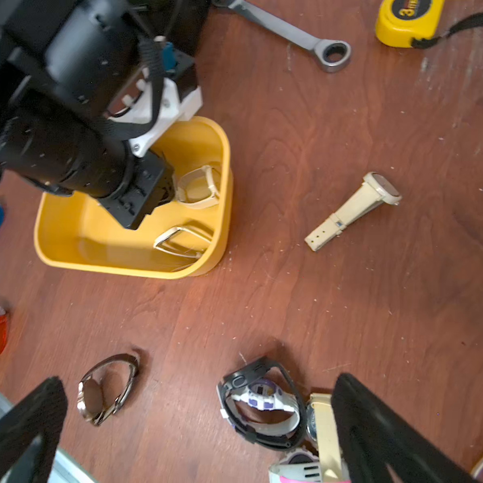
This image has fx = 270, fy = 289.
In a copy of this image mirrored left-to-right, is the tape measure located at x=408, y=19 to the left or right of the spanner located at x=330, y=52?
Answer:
left
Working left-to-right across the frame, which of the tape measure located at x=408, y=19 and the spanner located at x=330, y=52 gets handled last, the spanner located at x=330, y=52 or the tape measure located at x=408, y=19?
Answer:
the tape measure
